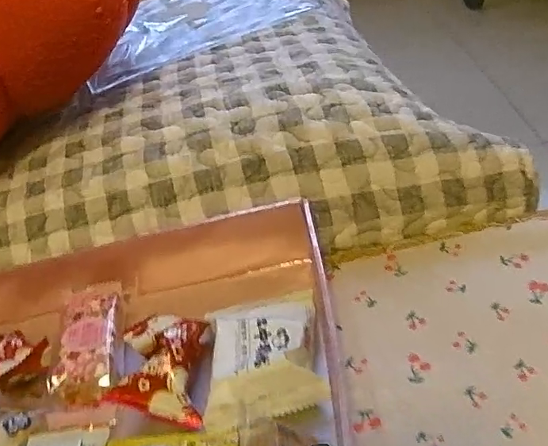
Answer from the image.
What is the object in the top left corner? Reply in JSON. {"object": "rounded orange object"}
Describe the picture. An open pink box of small wrapped packets sits beside a checked quilted cushion or mat, with a cherry-patterned surface to the right and part of an orange object at the top left.
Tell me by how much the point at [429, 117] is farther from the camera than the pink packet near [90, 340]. 8.0 centimeters
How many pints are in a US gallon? There are 8 US pints in a US gallon.
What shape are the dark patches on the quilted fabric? Roughly square
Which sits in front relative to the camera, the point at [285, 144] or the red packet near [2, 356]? the red packet near [2, 356]
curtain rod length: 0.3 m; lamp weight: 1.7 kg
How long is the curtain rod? The curtain rod is 0.3 m long.
